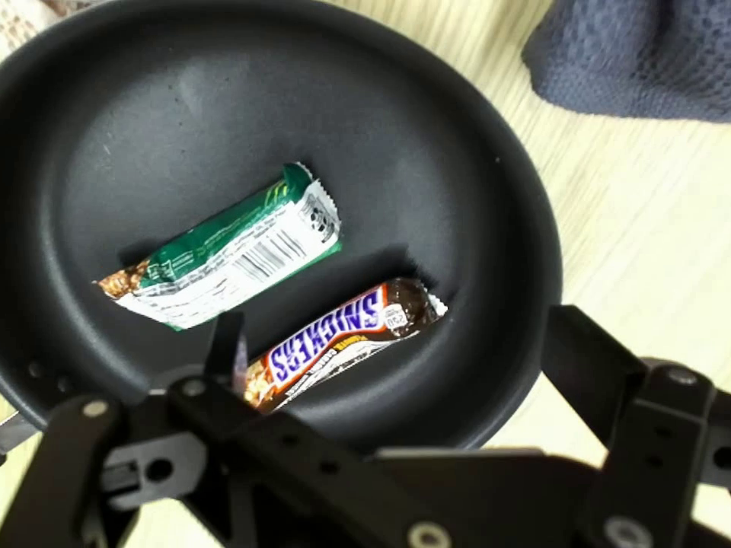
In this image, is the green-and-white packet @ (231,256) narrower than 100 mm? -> Yep
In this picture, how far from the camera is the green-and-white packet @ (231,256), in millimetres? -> Around 267 mm
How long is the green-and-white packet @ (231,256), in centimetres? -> Around 11.9 cm
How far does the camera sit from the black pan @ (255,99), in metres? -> Around 0.259 m
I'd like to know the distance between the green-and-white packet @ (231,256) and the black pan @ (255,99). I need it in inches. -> Around 2.9 in
